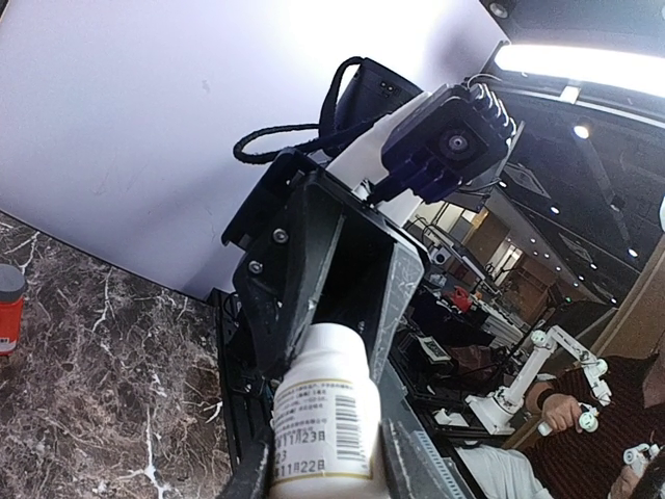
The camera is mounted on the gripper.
Input: What's the camera depth reading for pixel [310, 195]? Roughly is fine.
Output: About 15 cm.
Input: For my depth test, please say which of pixel [173, 300] and pixel [218, 472] is the farther object.
Output: Pixel [173, 300].
Input: How much distance lies between pixel [310, 195] and pixel [173, 300], point to point? Roughly is fine.
Output: About 60 cm.
Input: Answer this for the image: pixel [76, 240] closer to the camera than pixel [232, 222]? (yes/no)
Output: No.
